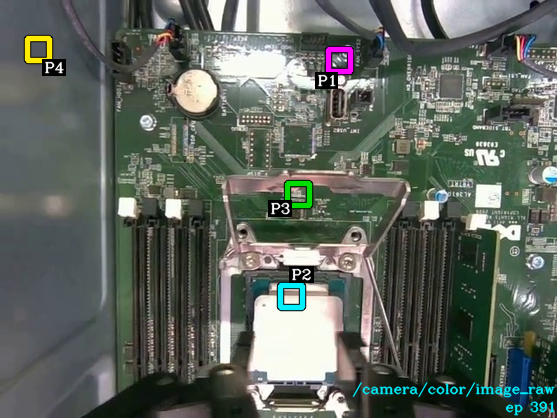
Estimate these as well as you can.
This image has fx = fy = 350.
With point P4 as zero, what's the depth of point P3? 0.055 meters
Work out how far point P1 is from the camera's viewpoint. 0.167 meters
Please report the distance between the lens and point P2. 0.165 meters
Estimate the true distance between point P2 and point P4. 0.139 meters
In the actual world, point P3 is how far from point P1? 0.068 meters
